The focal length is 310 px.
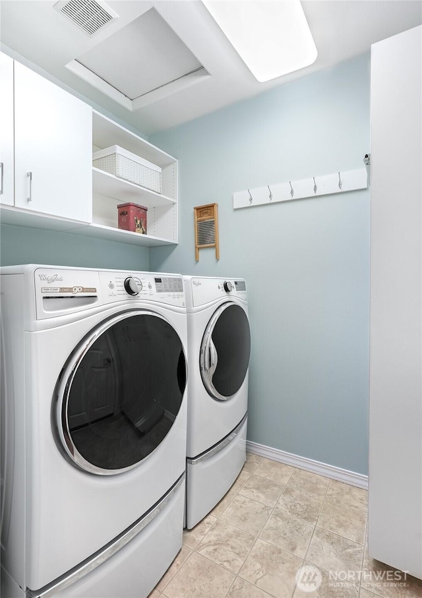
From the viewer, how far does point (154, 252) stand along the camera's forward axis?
2.77 metres

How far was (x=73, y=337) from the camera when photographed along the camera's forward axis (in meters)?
0.93

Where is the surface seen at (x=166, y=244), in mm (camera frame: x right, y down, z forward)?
(-383, -465, 2654)

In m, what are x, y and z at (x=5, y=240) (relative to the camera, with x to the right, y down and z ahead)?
(-1.17, -0.33, 1.75)

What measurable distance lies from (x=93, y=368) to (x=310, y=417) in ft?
5.22

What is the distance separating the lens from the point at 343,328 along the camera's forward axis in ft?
6.35

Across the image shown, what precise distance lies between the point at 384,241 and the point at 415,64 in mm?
644

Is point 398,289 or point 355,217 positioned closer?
point 398,289

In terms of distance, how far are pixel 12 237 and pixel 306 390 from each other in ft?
6.72

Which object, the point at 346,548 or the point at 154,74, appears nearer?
the point at 346,548

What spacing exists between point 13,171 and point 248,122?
1.61 metres

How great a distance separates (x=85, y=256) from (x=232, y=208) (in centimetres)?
113

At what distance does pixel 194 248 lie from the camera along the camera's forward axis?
250cm

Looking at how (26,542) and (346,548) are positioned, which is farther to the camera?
(346,548)

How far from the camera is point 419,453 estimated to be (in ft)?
3.74

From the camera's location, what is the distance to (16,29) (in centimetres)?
158

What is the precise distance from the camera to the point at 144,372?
3.72ft

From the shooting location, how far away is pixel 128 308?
1.10m

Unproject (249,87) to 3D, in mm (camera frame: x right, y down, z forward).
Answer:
(263, -1441, 2100)

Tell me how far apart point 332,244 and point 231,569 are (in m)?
1.76

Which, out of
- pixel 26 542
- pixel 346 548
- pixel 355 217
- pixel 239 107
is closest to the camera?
pixel 26 542

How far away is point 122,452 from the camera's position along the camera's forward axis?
106cm

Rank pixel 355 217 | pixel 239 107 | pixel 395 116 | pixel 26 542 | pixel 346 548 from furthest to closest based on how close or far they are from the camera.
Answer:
pixel 239 107, pixel 355 217, pixel 346 548, pixel 395 116, pixel 26 542
